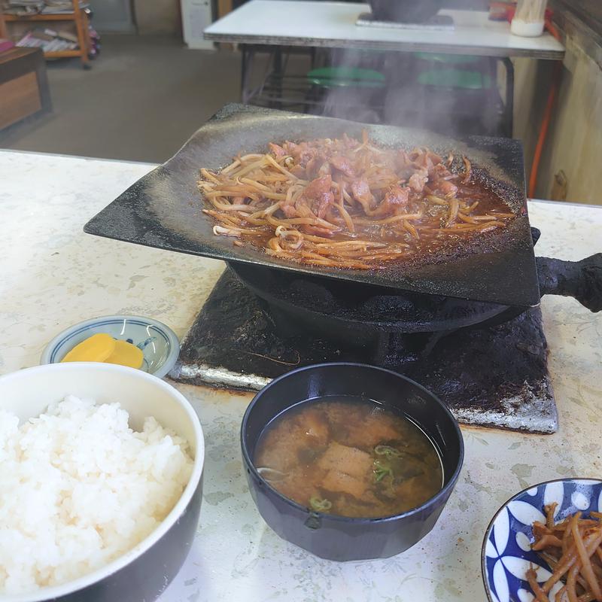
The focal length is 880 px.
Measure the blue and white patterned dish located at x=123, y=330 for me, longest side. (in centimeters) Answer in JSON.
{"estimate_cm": 8}
